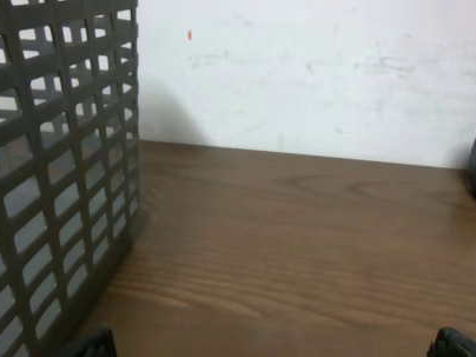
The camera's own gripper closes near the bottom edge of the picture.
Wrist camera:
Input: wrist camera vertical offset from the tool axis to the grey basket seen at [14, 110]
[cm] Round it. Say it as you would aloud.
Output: Four centimetres up.
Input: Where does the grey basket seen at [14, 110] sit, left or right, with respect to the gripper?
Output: Left.
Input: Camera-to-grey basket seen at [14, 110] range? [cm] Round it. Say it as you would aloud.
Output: Nineteen centimetres.
